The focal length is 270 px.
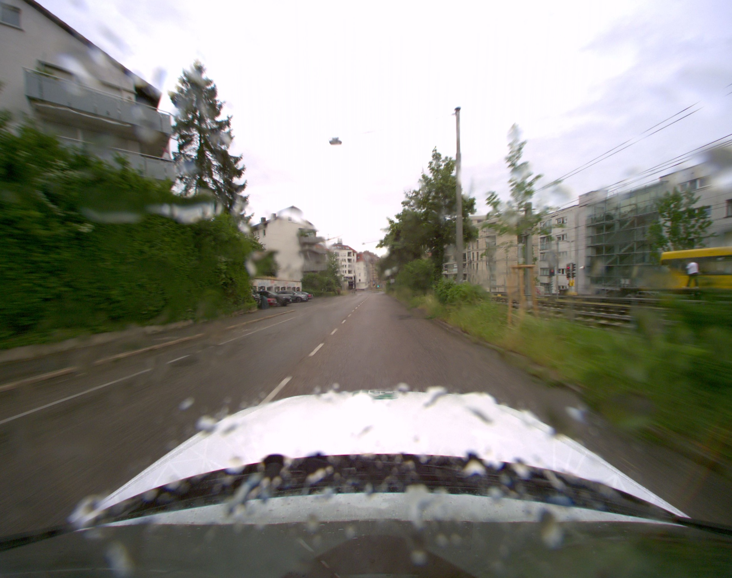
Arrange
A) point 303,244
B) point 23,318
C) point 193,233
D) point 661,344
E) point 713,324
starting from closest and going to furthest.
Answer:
point 713,324 < point 661,344 < point 23,318 < point 193,233 < point 303,244

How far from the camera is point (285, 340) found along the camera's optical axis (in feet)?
27.4

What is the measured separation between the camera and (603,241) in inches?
1390

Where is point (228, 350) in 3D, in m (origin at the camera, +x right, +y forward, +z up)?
(-3.83, 7.35, -1.69)

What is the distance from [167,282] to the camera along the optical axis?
11.0m

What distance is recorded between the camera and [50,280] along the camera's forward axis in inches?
280

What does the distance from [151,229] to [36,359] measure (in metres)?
5.37

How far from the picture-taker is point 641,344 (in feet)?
10.9

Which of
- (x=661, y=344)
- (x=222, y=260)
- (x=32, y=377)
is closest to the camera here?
(x=661, y=344)

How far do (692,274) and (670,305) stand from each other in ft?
1.12

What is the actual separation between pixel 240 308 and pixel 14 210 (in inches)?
425

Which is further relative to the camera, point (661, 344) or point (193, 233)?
point (193, 233)

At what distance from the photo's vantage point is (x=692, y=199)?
23543 mm

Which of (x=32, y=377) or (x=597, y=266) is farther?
(x=597, y=266)

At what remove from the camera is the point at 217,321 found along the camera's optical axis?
14298 millimetres

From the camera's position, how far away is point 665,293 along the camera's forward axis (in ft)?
9.21

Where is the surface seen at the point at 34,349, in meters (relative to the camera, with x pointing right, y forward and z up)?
(-8.28, 6.73, -1.51)

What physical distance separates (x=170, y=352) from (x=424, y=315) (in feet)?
34.3

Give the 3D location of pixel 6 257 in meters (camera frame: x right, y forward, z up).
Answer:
(-8.32, 6.25, 0.68)

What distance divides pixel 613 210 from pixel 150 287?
50764mm

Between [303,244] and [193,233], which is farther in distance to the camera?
[303,244]

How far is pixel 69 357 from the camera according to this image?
6816mm

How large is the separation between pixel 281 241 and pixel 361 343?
48.7 meters
